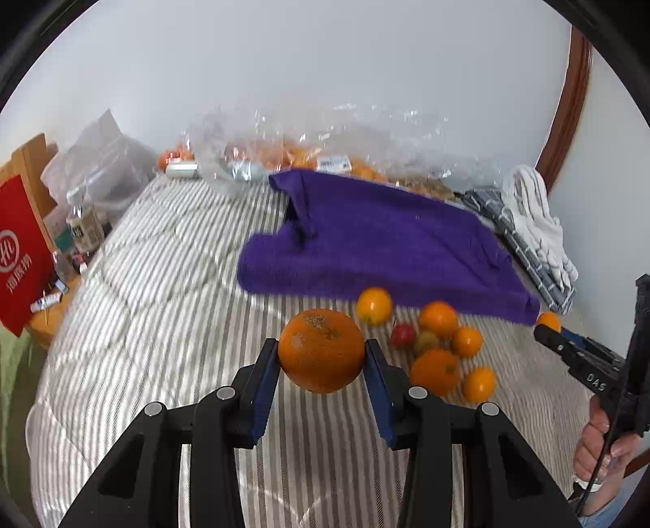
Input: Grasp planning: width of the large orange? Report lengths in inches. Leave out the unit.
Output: 1.5
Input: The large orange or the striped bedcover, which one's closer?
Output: large orange
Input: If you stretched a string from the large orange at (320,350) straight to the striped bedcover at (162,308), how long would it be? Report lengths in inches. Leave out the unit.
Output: 6.8
